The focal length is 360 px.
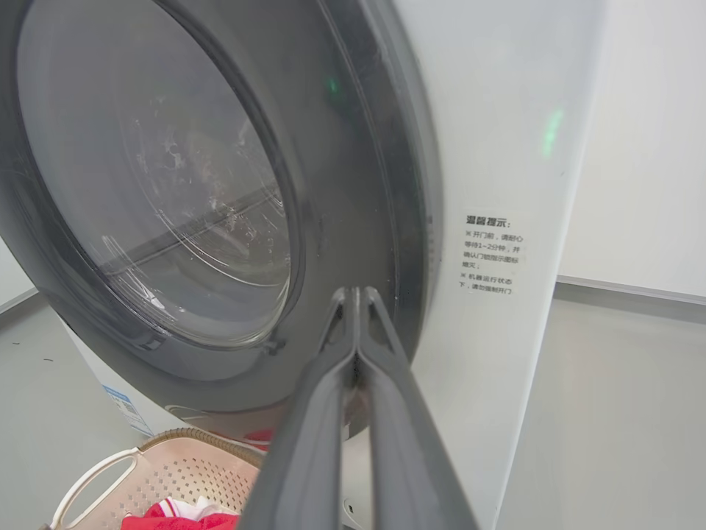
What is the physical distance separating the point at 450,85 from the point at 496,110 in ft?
0.080

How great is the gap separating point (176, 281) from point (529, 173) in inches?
13.40

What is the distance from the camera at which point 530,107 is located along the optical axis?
0.168m

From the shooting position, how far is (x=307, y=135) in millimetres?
169

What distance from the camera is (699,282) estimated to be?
697 mm

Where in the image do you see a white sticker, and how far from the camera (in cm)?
[487, 255], 20.4 cm

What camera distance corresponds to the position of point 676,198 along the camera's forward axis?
652 mm

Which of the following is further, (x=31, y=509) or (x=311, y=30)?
(x=31, y=509)

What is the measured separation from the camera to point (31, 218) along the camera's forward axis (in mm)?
345

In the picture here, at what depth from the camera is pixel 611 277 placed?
769 millimetres

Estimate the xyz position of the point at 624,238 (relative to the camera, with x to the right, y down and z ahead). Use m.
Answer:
(0.539, -0.052, 0.720)

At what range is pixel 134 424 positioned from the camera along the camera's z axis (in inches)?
22.51

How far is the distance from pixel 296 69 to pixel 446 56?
7.0 centimetres

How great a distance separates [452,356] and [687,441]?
568mm

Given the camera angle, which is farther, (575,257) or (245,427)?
(575,257)

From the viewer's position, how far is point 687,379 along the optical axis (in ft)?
2.061

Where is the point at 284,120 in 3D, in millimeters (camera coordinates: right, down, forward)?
(-32, -67, 171)

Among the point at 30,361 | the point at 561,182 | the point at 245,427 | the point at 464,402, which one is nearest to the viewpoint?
the point at 561,182
